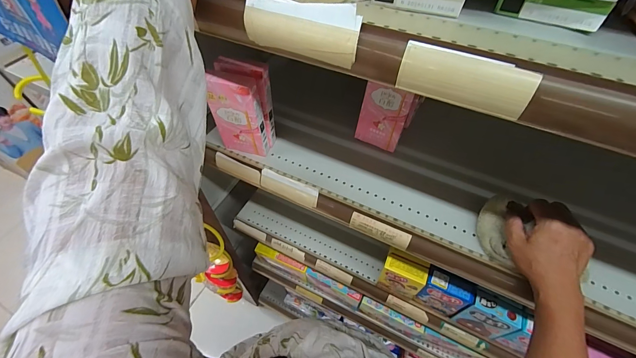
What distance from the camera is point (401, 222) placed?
47.7 centimetres

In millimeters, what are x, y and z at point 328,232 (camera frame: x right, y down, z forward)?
(30, 144, 791)

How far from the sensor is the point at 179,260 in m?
0.188

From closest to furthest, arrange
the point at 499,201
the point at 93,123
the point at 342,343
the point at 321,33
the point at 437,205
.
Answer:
the point at 93,123 < the point at 321,33 < the point at 342,343 < the point at 499,201 < the point at 437,205

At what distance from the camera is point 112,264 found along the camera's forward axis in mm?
158

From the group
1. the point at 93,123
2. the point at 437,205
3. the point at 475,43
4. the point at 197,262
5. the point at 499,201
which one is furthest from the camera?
the point at 437,205

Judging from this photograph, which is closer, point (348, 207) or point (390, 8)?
point (390, 8)

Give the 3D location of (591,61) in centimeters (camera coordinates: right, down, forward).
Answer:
(21.5, -9.2, 22.9)

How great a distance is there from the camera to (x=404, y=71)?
0.260 metres

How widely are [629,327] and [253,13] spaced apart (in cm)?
63.2

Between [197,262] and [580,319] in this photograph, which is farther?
[580,319]

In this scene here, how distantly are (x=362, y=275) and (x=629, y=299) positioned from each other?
462 millimetres

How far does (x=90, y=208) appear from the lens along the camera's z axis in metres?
0.166

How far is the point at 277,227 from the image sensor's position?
0.808 meters

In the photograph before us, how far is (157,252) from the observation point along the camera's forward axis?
0.176 meters

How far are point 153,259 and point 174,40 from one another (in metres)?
0.170

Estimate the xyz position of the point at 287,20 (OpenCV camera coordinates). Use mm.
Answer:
(-30, -153, 281)

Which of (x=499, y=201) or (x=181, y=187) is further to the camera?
(x=499, y=201)

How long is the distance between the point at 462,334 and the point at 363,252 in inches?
11.03

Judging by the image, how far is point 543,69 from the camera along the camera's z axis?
0.741ft

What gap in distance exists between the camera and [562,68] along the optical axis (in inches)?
8.90

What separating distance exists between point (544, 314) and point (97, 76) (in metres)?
0.526

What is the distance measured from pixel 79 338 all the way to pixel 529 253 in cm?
46.7
